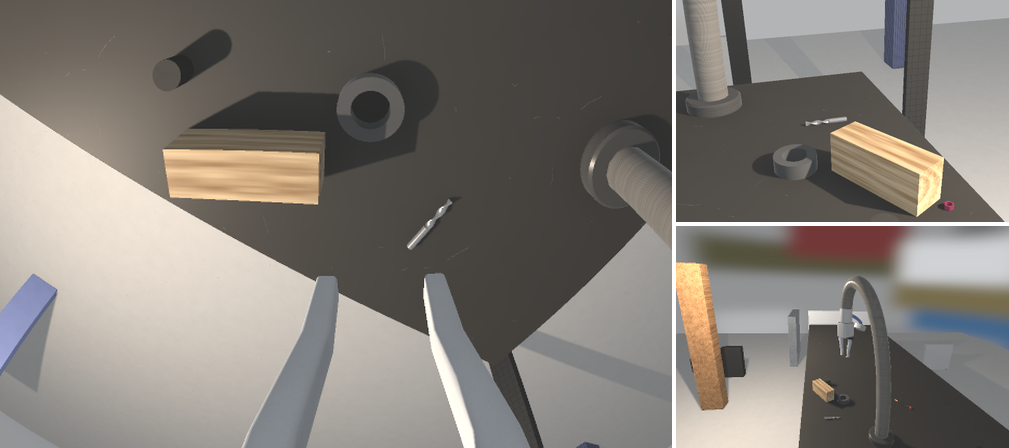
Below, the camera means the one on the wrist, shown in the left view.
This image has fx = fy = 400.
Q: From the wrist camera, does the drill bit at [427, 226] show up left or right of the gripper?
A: right
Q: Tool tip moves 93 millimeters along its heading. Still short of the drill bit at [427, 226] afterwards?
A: yes
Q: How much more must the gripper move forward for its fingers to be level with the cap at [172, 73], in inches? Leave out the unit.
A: 7.8
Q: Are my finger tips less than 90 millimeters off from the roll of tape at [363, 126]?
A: no
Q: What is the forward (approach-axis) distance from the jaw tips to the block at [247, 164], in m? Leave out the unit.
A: 0.175
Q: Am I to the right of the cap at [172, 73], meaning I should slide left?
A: yes
